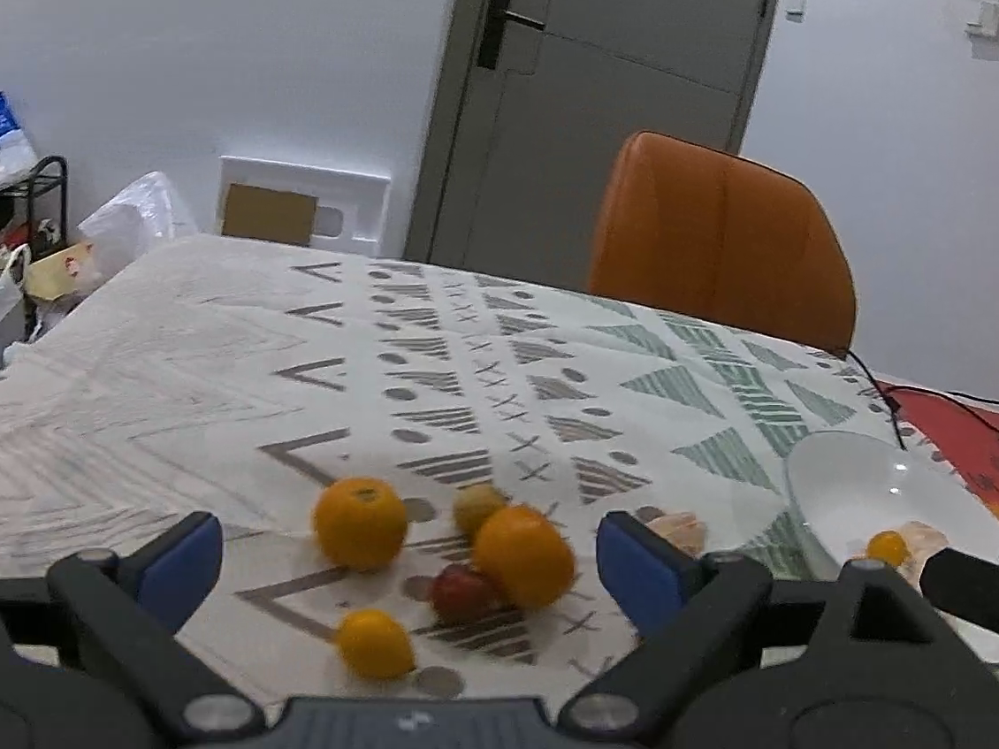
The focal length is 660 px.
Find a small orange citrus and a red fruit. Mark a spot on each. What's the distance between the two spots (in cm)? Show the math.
Small orange citrus: at (519, 549), depth ≈ 24.3 cm
Red fruit: at (461, 593), depth ≈ 23.5 cm
Gap across the image ≈ 2.7 cm
Depth gap = 24.3 - 23.5 = 0.8 cm
Total distance = √(gap across the image² + depth gap²) = √(2.7² + 0.8²) = 2.8 cm
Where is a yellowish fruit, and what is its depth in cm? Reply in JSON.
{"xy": [377, 649], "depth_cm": 20.8}
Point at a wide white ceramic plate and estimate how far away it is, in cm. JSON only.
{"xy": [853, 485], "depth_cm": 35.3}
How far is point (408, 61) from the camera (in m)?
1.58
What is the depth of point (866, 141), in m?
1.15
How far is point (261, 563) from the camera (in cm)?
24.8
